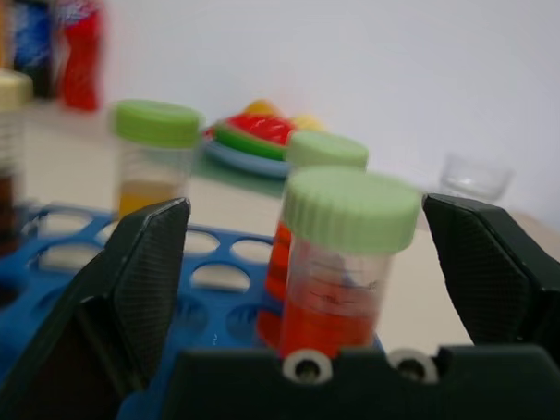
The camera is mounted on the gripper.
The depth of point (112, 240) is 0.071 m.
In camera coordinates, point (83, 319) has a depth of 0.059 m.
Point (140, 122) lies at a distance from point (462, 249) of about 0.116 m.
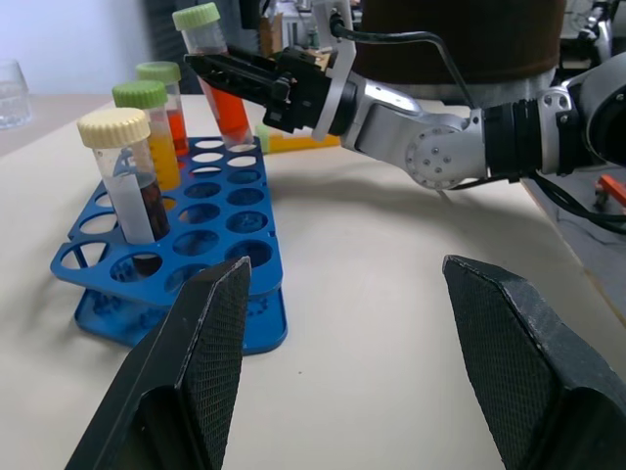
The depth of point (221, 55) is 0.294 m.
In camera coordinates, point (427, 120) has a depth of 0.323 m.
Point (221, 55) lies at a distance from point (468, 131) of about 0.204 m.
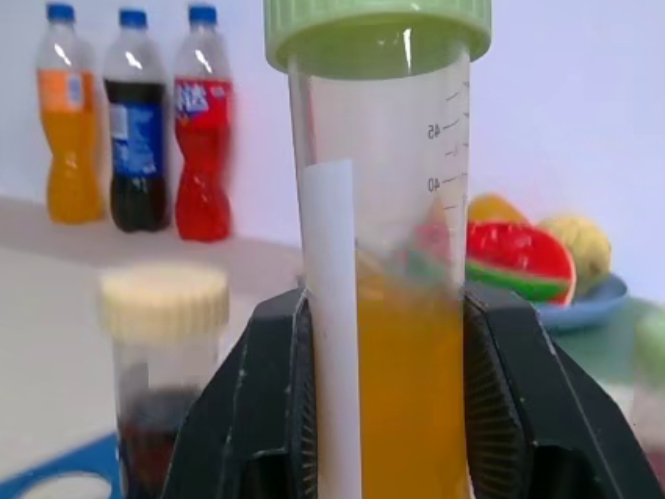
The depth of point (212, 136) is 0.687 m.
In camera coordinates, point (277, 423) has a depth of 0.066 m.
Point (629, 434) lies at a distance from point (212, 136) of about 0.659 m.
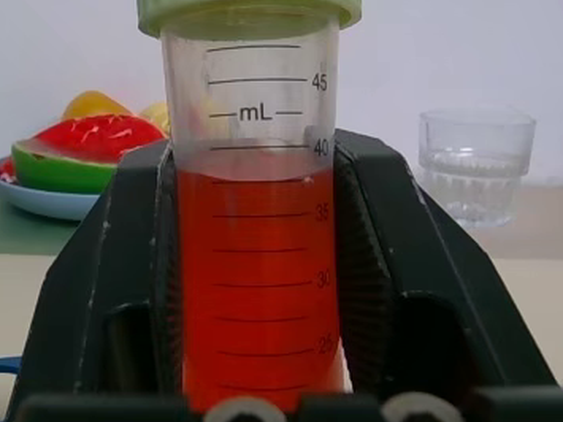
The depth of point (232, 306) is 0.089 m.
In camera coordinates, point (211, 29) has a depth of 0.077 m.
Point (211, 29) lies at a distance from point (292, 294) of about 0.037 m.
